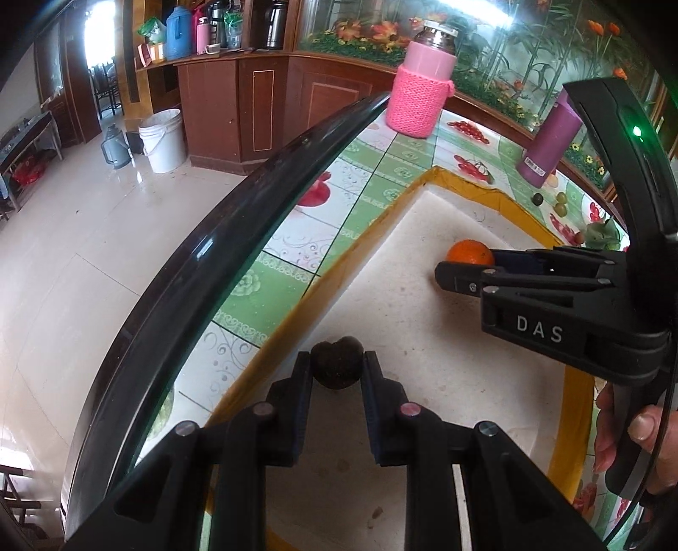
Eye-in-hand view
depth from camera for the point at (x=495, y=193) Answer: 0.199 metres
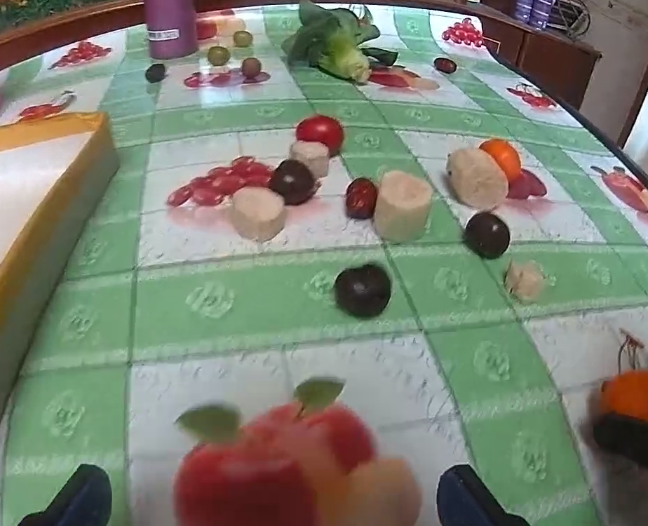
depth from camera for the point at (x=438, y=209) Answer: 0.274 metres
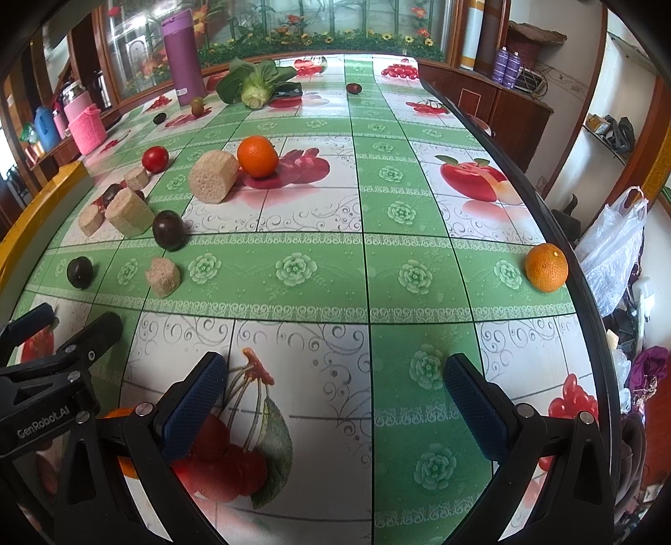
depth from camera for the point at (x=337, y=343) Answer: 0.118 metres
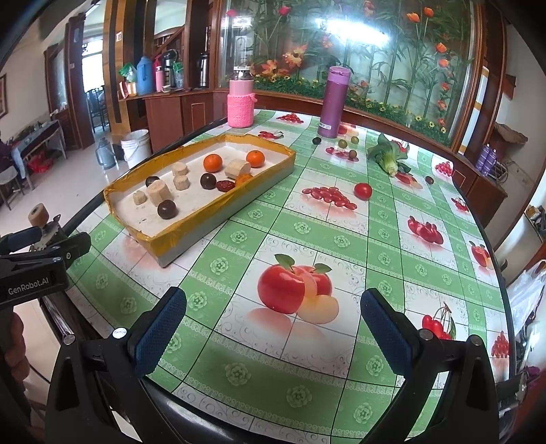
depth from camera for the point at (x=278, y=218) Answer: 0.296 metres
